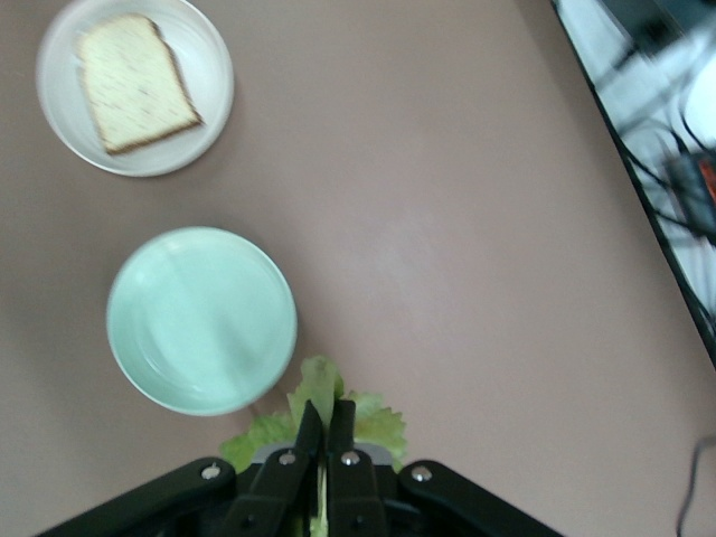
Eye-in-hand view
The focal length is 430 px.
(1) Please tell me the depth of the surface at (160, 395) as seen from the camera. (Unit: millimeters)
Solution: 462 millimeters.
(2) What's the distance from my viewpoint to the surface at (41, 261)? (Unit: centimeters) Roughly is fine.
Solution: 48 centimeters.
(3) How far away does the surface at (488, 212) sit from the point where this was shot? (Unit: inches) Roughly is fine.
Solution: 19 inches.
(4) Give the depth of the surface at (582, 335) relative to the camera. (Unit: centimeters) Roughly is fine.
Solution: 50 centimeters.
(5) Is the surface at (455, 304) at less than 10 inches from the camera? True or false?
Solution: False.
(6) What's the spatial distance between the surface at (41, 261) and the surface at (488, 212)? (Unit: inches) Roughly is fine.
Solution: 20 inches.
